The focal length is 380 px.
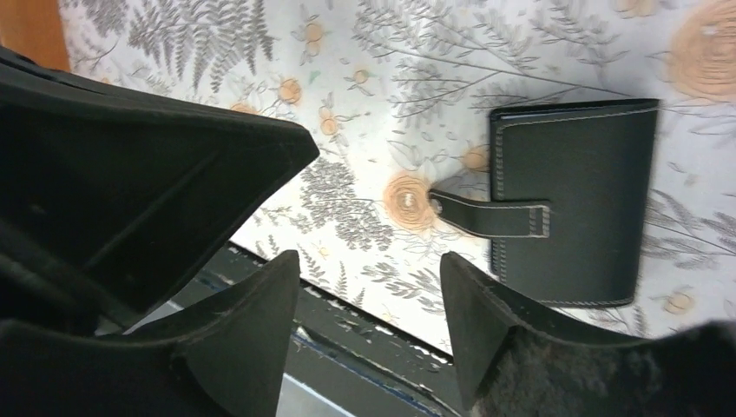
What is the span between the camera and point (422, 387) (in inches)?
12.32

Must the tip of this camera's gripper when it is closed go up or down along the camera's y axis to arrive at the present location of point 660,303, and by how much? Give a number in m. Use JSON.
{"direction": "down", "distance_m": 0.033}

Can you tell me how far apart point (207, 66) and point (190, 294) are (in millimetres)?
246

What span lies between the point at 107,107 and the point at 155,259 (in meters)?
0.05

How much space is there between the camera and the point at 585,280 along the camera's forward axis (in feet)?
0.64

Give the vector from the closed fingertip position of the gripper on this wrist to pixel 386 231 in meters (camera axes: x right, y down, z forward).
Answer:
(0.012, -0.005, 0.124)

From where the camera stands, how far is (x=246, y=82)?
0.28m

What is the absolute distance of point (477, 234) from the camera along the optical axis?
208 mm

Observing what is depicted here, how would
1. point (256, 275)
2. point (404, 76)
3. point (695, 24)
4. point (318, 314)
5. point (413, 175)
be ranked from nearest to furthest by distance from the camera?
point (256, 275)
point (695, 24)
point (404, 76)
point (413, 175)
point (318, 314)

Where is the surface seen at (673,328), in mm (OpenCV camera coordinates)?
(171, 66, 210)

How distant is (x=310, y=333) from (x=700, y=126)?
0.31 m

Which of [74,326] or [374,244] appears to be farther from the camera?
[374,244]

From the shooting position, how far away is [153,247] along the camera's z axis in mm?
111

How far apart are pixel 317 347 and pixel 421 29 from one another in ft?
0.92

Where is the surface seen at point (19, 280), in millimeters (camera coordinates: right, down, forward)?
(-79, 15, 84)

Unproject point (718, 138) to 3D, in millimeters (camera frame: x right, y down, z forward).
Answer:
(161, -34, 172)

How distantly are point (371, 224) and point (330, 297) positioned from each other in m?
0.09

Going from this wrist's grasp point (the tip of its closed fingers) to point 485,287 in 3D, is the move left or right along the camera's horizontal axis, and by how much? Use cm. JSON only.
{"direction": "right", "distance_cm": 3.2}

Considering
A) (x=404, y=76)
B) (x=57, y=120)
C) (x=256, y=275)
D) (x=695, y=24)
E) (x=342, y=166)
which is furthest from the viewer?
(x=342, y=166)

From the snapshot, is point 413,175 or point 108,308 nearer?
point 108,308

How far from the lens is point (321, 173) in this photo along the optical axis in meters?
0.28

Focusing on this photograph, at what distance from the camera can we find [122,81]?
34.2 cm

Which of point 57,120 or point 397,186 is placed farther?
point 397,186

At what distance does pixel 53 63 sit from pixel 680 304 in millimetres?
536

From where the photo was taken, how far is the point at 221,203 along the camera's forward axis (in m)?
0.12

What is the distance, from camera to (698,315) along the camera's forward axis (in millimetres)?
202

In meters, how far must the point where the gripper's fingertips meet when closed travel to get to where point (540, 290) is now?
0.11
